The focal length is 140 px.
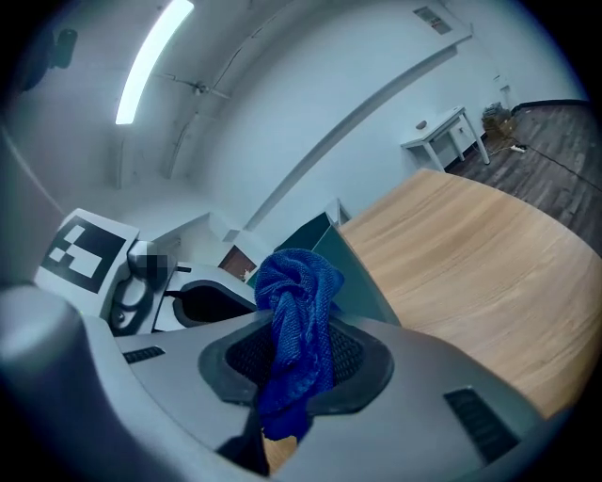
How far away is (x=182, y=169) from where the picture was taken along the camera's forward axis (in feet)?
7.361

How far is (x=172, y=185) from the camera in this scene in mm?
2084

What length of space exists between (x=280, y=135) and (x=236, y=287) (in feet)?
7.394

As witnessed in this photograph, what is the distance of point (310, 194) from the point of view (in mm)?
2166

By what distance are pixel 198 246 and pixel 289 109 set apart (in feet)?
11.970

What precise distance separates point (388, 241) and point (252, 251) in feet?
9.168

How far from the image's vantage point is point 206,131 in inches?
75.59

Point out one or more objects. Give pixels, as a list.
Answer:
- cloth (296, 321)
- bin (350, 268)

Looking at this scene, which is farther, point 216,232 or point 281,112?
point 216,232

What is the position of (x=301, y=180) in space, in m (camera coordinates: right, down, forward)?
(0.052, -0.910, 2.106)

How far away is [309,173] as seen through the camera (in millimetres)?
2026

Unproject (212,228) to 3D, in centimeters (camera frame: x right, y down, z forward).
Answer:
(-175.0, -22.2, 264.7)

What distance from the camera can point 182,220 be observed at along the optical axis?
1954mm

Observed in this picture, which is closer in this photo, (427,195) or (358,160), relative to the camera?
(427,195)

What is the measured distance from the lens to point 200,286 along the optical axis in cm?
11.1

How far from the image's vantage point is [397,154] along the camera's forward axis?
1562mm

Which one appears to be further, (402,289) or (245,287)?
(402,289)

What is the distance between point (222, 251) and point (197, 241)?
86.3 cm
